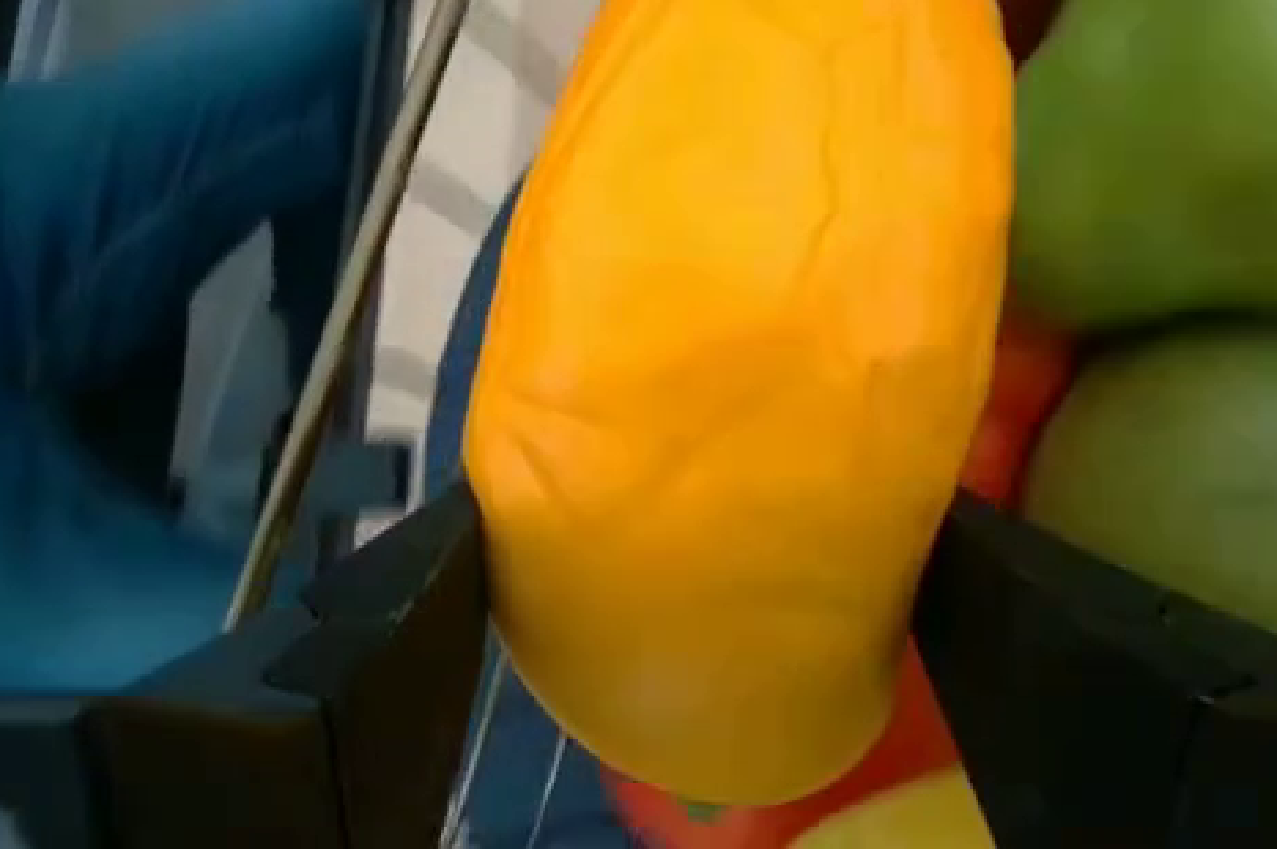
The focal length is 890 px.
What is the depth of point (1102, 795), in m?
0.067
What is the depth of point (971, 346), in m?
0.083
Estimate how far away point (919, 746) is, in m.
0.136
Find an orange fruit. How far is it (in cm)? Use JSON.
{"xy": [735, 332], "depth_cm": 7.9}
